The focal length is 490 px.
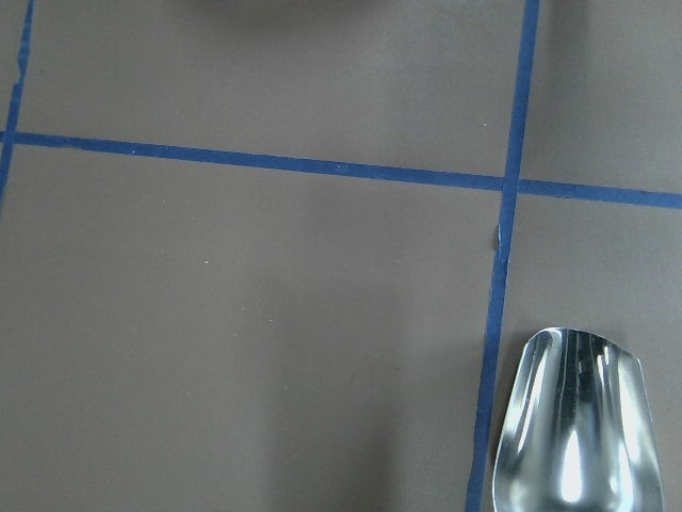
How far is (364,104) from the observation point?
0.36 m

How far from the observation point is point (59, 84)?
402mm

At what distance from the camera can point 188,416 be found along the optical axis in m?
0.37

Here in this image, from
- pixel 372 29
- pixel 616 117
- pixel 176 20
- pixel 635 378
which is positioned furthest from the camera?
pixel 176 20

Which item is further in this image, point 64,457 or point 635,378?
point 64,457

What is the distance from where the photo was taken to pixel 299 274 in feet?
1.19

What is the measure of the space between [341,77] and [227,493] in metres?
0.32

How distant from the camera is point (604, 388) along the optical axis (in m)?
0.31

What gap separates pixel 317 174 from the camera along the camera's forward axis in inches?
14.39

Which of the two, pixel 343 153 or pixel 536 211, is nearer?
pixel 536 211

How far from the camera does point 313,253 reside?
362 millimetres

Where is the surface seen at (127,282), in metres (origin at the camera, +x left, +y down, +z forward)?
(0.166, 0.021, 0.381)

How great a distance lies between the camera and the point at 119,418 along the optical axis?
1.226 feet

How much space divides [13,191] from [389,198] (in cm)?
30.6

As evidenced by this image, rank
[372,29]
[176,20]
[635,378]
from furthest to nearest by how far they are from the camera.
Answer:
[176,20]
[372,29]
[635,378]

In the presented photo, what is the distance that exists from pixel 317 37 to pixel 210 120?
0.10 meters

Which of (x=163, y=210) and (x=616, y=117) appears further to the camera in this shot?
(x=163, y=210)

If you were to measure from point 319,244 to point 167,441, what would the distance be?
18.5 centimetres

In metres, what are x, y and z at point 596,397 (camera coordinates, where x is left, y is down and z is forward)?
(-0.162, 0.091, 0.314)

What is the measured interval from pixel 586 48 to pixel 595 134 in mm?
62

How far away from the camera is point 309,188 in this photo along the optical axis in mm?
366

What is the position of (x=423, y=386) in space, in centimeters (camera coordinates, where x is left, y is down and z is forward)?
(-5.7, 9.2, 34.4)

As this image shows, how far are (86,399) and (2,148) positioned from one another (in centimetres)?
21.7
